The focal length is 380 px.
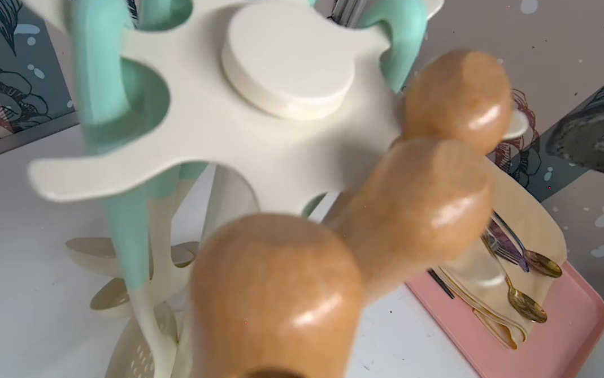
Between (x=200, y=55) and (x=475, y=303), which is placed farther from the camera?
(x=475, y=303)

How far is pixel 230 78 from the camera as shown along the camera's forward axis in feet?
0.305

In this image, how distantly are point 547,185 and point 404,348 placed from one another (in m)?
0.411

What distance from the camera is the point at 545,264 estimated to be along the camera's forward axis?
644 millimetres

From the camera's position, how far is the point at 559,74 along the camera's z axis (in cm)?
65.6

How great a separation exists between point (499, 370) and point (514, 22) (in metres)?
0.488

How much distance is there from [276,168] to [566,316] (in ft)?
2.243

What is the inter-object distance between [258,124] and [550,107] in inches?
28.17

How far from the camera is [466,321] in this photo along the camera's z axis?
55.4 cm

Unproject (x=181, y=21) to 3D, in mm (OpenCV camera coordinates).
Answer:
(-34, -43, 108)

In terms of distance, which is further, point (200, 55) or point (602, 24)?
point (602, 24)

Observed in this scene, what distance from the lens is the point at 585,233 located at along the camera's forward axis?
2.347 ft

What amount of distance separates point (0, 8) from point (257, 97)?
1.594ft

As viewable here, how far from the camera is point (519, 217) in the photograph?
683 millimetres

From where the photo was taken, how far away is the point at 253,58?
9.2 cm

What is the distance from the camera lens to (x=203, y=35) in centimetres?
9.8

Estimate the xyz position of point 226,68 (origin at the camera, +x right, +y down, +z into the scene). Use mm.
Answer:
(-19, -27, 94)

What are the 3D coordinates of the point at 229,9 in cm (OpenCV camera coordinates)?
(-1.9, -4.3, 10.2)

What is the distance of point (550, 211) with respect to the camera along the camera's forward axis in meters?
0.739
